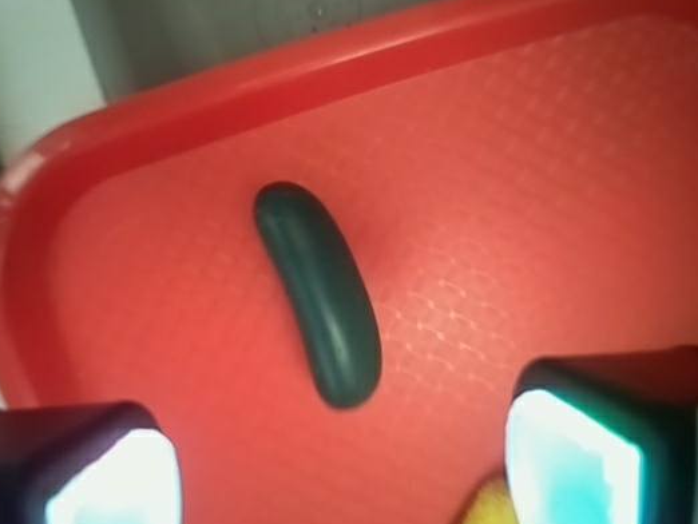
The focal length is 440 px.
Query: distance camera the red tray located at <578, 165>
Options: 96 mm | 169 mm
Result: 169 mm
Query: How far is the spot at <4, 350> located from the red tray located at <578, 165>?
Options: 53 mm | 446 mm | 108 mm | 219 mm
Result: 219 mm
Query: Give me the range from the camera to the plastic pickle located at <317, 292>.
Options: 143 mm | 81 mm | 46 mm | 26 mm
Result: 143 mm
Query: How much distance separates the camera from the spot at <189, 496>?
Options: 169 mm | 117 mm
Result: 169 mm
